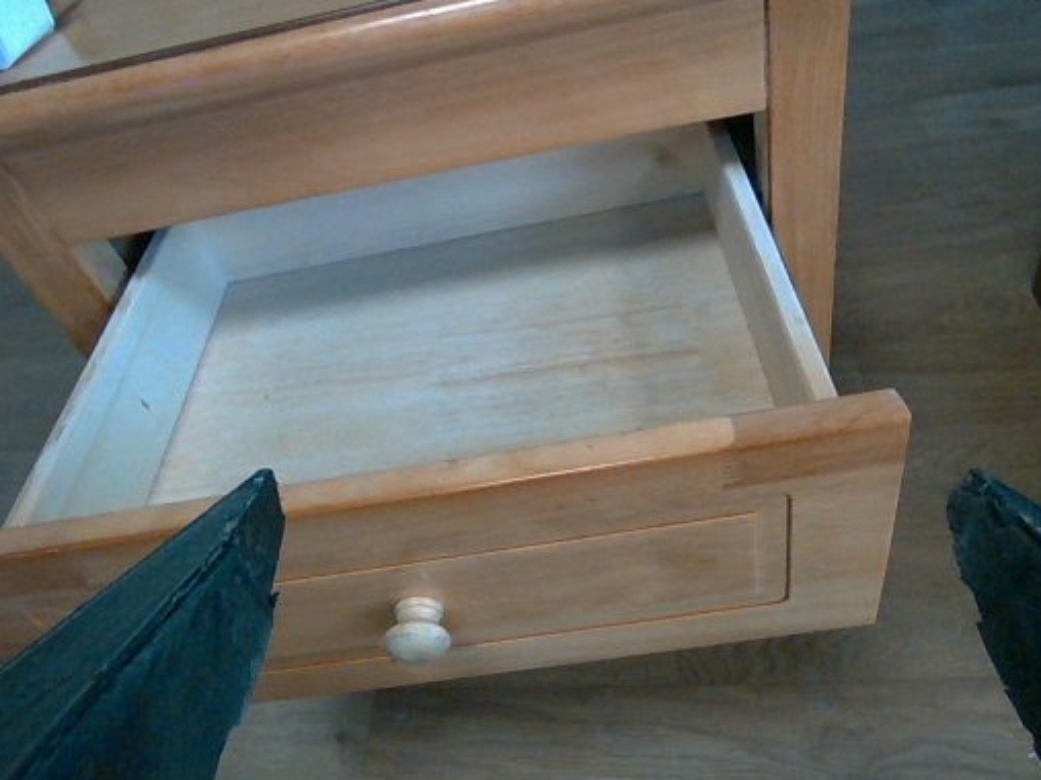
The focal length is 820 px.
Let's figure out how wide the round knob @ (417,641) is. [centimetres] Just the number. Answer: 2.1
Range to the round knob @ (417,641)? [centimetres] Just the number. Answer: 30.3
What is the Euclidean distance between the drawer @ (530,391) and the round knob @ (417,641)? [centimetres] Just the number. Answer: 16.4
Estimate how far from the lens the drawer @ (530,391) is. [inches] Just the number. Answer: 17.3
